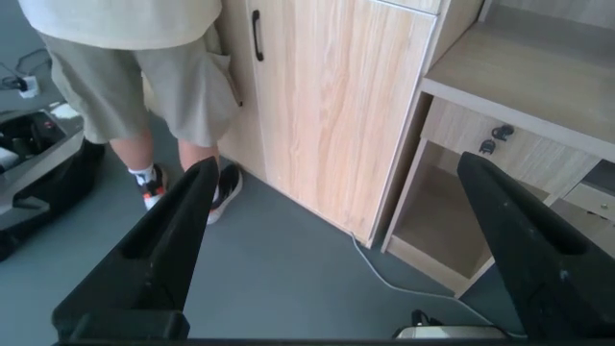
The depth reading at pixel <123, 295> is 7 centimetres.
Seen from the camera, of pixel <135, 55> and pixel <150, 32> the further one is pixel <135, 55>.
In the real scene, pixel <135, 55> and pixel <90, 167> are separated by 65 centimetres, point to point.
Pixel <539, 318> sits 8 centimetres from the camera.
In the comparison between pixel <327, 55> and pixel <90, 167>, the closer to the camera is pixel <327, 55>.
